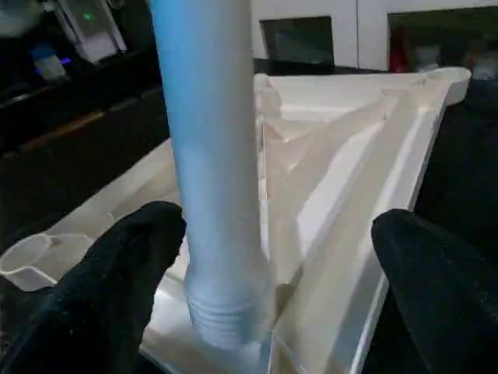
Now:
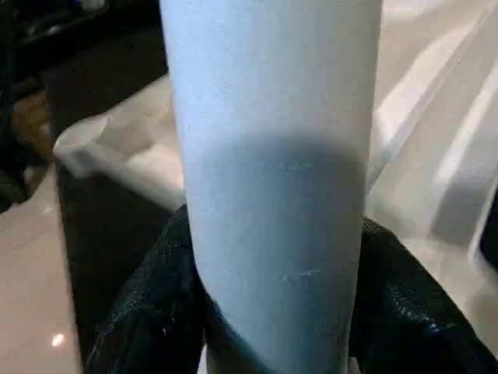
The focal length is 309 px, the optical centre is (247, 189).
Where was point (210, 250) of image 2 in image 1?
out of view
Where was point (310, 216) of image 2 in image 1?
out of view
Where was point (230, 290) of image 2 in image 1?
out of view
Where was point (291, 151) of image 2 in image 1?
out of view
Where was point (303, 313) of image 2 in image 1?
out of view
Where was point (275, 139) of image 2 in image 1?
out of view
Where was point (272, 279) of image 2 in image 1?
out of view
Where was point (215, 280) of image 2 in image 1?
out of view
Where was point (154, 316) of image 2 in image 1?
on the gripper
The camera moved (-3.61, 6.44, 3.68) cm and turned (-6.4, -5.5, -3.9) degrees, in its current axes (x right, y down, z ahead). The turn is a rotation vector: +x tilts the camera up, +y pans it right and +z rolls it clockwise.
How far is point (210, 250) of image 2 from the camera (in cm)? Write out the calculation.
Match in image 1: out of view, so can't triangulate
Depth by eye ≈ 7.2 cm
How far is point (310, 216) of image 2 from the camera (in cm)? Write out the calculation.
Match in image 1: out of view, so can't triangulate
Depth by eye ≈ 6.5 cm
